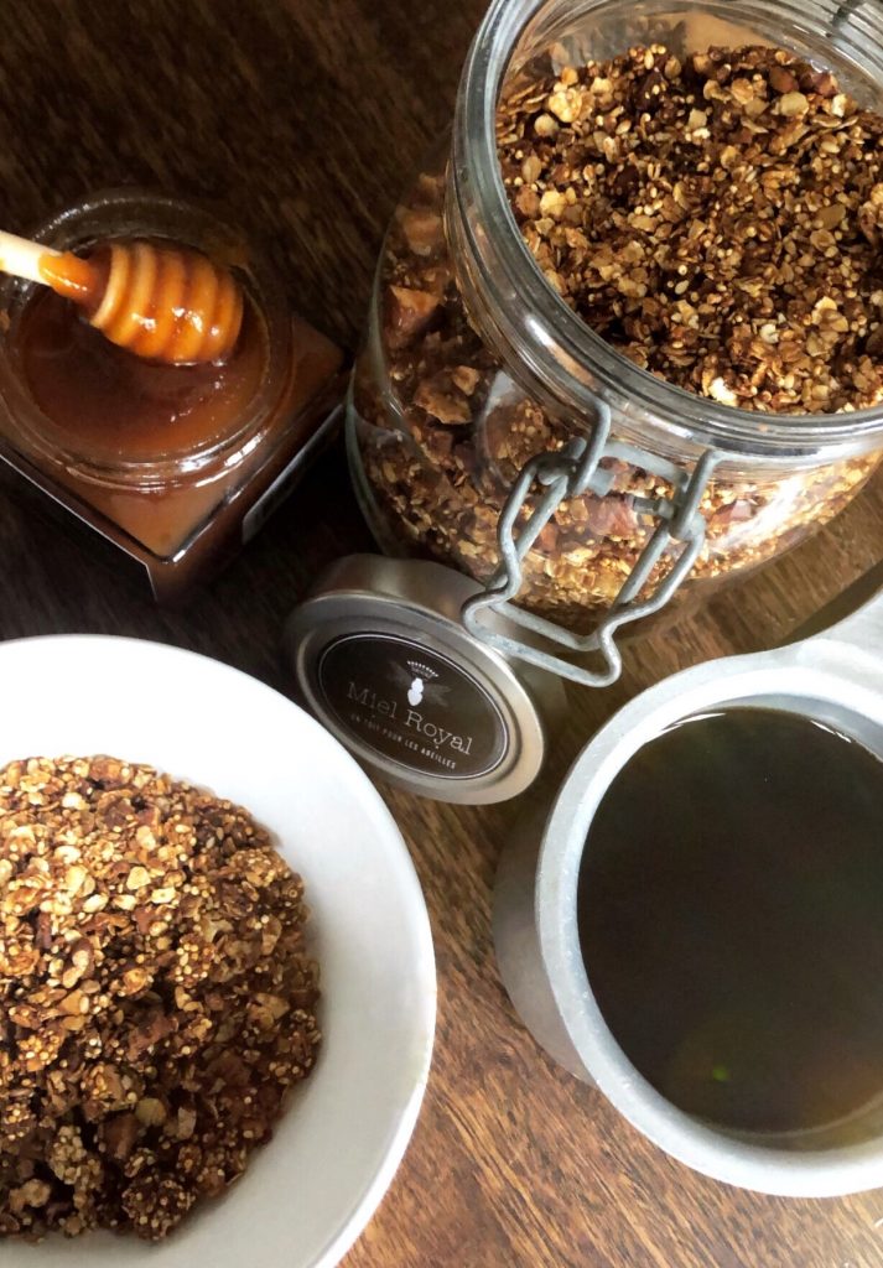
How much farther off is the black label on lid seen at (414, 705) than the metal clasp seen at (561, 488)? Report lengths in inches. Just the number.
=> 3.9
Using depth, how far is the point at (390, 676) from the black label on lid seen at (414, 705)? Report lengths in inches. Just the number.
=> 0.4
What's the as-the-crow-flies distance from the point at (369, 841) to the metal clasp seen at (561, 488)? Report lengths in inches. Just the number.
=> 4.3
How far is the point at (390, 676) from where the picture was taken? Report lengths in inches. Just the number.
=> 18.2
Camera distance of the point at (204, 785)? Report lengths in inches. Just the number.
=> 18.2
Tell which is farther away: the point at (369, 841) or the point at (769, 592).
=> point at (769, 592)
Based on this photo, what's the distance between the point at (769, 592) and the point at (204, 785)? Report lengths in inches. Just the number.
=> 6.5
